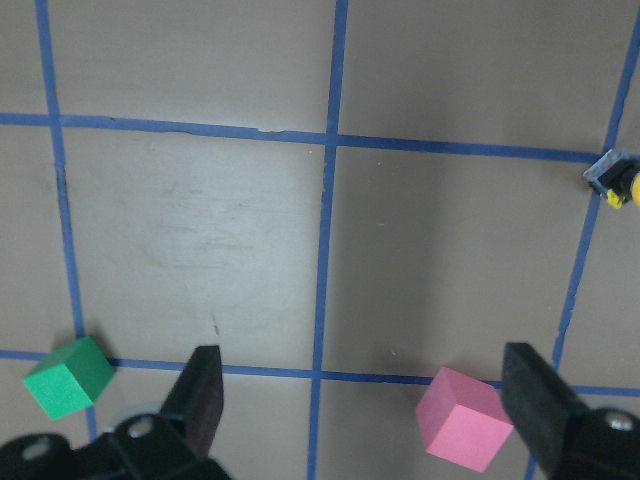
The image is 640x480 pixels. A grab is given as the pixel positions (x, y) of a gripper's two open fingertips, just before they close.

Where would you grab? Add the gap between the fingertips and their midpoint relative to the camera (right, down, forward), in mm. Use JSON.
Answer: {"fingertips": [[40, 341], [90, 409]], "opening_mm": 84, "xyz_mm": [-255, 134, 454]}

